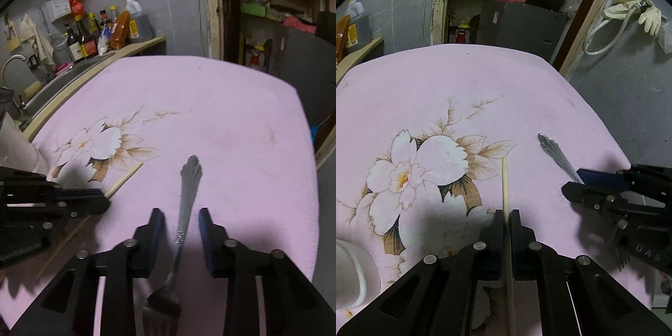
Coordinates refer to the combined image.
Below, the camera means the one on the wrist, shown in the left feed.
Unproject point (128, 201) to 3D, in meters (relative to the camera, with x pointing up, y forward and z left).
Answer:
(-0.030, 0.139, 0.036)

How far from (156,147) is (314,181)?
17.5 cm

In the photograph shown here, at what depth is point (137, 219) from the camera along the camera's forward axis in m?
0.13

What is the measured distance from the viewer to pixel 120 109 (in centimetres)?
21.8

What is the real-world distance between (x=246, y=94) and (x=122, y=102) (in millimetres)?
189

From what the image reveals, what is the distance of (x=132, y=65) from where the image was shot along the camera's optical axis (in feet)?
1.05

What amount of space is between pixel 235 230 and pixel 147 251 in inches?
2.79

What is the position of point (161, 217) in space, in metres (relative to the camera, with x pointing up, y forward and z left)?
(-0.038, 0.119, 0.005)

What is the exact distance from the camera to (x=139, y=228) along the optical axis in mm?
94

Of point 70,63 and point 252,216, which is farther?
point 70,63

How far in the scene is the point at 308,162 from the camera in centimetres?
12.3

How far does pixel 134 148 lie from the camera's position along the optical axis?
0.17 meters

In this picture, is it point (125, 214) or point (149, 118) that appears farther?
point (149, 118)

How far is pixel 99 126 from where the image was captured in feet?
0.68

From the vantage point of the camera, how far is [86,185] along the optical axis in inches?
6.18

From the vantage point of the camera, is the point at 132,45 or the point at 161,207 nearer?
the point at 161,207
